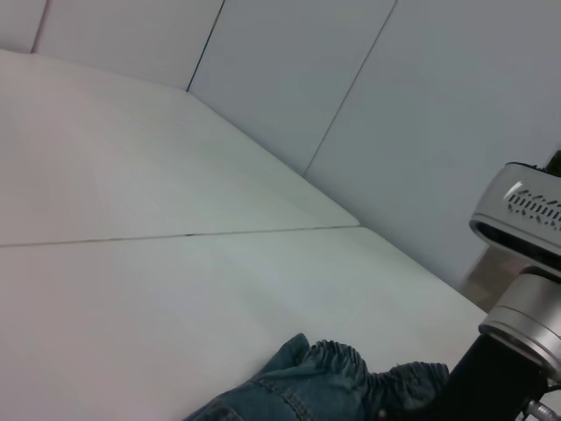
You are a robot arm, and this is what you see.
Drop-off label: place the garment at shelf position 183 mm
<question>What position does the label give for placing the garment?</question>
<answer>The label gives a position of 183 mm.</answer>
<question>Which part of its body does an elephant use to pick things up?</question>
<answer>An elephant uses its trunk to pick things up.</answer>
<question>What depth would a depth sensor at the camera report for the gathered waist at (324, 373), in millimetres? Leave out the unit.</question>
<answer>459</answer>
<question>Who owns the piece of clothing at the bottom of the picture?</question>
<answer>The photo can't show who owns it, so I can't tell.</answer>
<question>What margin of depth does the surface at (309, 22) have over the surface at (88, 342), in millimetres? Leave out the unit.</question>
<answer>678</answer>
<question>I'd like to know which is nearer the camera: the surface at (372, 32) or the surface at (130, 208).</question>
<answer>surface at (130, 208)</answer>
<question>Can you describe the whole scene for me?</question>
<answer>The view is tilted, with a broad white surface running across it and light grey panels behind. A piece of dark blue cloth with a gathered edge lies at the bottom. Black and silver parts of a gripper come in from the right.</answer>
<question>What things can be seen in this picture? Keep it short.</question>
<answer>Bunched dark blue fabric, a white surface, pale panels and part of a gripper.</answer>
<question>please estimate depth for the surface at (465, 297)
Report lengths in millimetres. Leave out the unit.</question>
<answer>909</answer>
